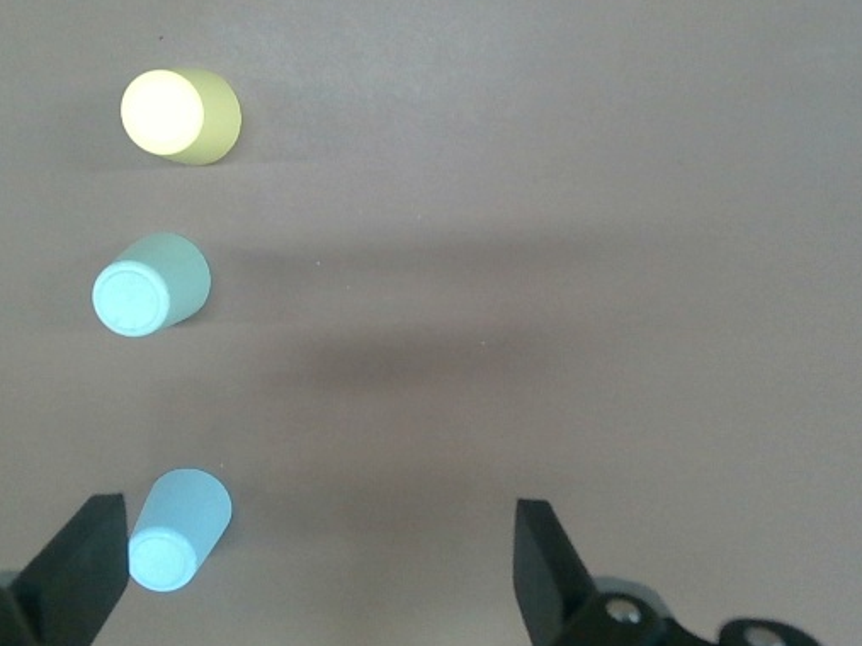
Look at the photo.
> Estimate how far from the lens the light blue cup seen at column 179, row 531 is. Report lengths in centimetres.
~51.2 cm
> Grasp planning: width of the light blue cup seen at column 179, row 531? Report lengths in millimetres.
~67 mm
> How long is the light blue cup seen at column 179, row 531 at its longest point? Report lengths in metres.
~0.103 m
